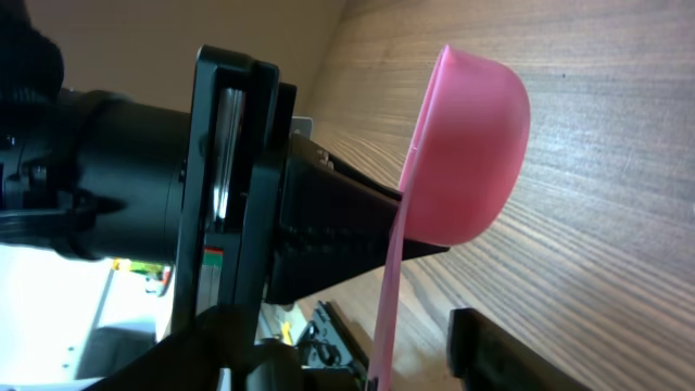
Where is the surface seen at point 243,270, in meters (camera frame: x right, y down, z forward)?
(-0.031, 0.024, 0.109)

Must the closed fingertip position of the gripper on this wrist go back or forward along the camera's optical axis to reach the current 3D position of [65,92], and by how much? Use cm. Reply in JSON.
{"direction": "forward", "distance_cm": 1.9}

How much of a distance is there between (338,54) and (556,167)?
55.3cm

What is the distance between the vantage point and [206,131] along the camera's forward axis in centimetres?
9.9

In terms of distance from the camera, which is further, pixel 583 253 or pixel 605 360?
pixel 583 253

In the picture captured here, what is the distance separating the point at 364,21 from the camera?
67.4 cm

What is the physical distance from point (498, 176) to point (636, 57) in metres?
0.25

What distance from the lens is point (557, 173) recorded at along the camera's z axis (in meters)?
0.29

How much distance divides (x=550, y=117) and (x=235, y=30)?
24.49 inches

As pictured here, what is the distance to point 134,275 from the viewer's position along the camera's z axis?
2.14 metres

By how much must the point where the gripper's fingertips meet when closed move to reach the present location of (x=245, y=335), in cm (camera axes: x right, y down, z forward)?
(-3.2, 1.1, 2.0)

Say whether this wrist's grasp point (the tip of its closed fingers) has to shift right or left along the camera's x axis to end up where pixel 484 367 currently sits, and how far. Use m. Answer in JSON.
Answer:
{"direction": "right", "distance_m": 0.031}

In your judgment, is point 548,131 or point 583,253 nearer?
point 583,253

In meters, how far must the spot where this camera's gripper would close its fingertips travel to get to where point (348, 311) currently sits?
0.39

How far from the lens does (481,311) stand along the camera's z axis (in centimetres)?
31.0

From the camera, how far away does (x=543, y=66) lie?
0.33 meters

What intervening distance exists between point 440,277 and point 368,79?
371 mm

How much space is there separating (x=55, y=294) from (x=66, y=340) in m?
0.33

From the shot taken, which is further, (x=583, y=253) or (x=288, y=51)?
(x=288, y=51)

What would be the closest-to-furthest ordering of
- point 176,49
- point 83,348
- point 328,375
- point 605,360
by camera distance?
point 605,360, point 328,375, point 176,49, point 83,348

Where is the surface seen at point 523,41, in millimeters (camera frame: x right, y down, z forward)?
(181, -154, 351)

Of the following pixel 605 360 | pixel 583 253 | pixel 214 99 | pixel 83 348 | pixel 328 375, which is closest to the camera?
pixel 214 99

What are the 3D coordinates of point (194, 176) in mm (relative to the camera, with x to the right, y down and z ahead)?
(-43, -5, 101)

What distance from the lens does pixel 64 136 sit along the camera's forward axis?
0.335 ft

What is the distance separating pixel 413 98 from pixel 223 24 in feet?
1.46

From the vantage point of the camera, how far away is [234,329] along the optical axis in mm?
107

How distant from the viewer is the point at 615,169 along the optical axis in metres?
0.25
